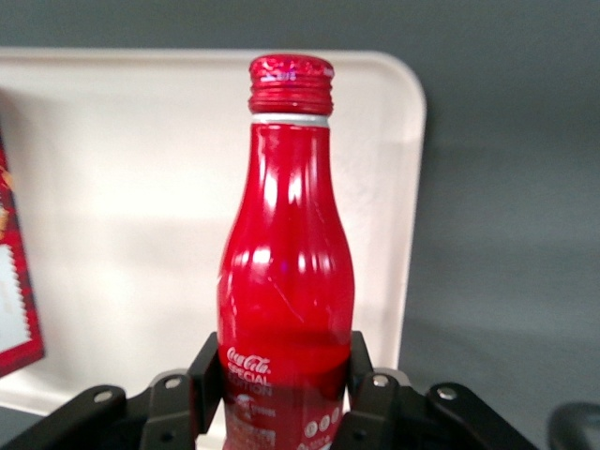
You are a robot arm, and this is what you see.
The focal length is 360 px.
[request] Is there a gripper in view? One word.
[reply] Yes
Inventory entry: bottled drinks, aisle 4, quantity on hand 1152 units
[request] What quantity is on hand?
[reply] 1152 units
[request] Depth reading at the coke bottle near (286, 281)? Answer in a sentence.
[reply] It's 101 millimetres away.
[request] How far off is pixel (301, 427) from whoever took this picture? Answer in a sentence.
[reply] I'd say 113 millimetres.
[request] Is distance camera to the tray near (131, 187) smaller than 120 millimetres? True or false?
[reply] False
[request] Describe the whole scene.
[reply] A red Coca-Cola bottle with a red cap stands between the black jaws of a gripper. Behind it is a cream tray on a dark grey surface. Part of a red item with a white panel shows at the left edge.
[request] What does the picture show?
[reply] A black gripper is around a red Coca-Cola bottle in front of a cream tray.
[request] What is the depth value of pixel (119, 222)? Tell me briefly.
[reply] Depth: 259 millimetres.
